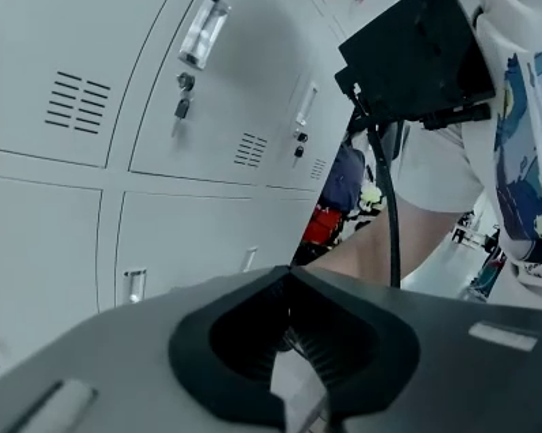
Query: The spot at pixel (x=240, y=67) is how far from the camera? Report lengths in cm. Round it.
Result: 26 cm.
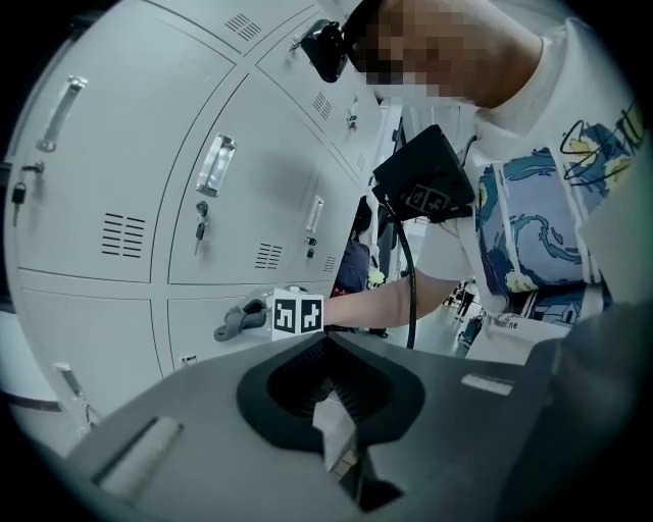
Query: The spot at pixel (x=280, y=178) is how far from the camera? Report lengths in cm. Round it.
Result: 31 cm.
